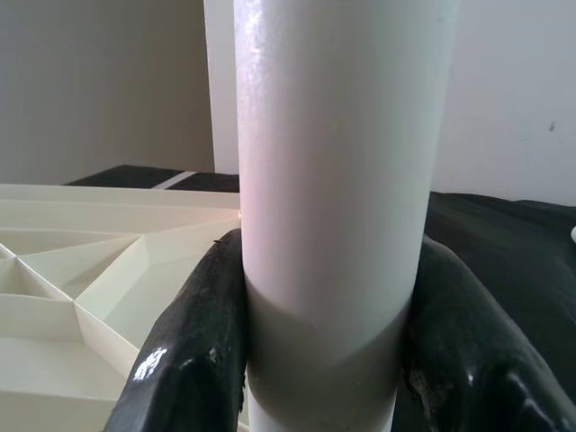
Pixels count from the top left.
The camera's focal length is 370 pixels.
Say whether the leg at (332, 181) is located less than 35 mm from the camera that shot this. No.
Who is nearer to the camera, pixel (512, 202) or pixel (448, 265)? Pixel (448, 265).
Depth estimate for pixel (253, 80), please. 59 mm.
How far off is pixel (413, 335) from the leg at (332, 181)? 32 mm.
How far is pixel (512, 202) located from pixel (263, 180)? 538 mm.
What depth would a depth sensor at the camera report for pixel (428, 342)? 60 mm.
